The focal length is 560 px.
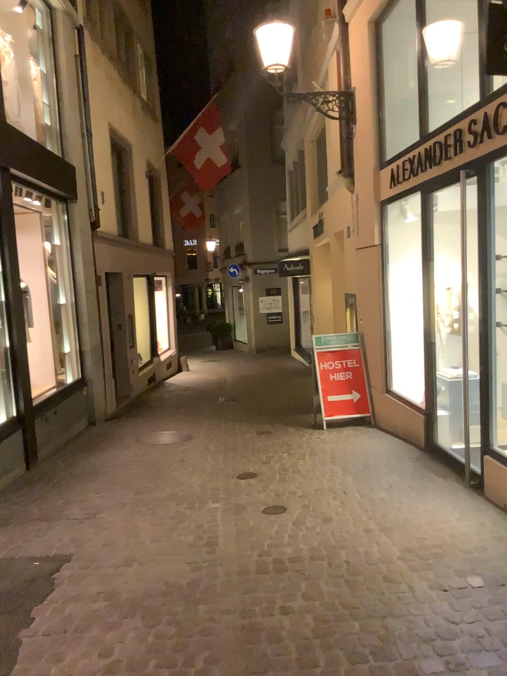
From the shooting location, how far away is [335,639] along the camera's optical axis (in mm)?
2578

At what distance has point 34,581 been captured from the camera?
10.6 ft

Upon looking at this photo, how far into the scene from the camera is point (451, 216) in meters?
4.35

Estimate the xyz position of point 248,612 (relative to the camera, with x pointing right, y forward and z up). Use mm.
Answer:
(-21, 2846, -1430)

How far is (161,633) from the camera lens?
2.70m

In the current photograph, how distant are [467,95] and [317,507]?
131 inches

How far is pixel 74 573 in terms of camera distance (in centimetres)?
333

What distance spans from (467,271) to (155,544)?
2.94 metres

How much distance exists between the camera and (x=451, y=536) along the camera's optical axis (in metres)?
3.56

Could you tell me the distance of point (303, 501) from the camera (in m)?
4.37

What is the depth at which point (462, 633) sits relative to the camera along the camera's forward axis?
2555 millimetres

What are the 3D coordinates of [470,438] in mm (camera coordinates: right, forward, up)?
(1657, 4273, -821)

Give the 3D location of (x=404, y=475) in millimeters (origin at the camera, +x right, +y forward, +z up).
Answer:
(1271, 4703, -1213)

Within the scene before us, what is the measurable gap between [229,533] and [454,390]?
2.08 m

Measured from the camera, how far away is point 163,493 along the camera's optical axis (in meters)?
4.74

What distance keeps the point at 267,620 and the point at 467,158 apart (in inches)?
136

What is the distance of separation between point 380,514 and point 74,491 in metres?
2.62
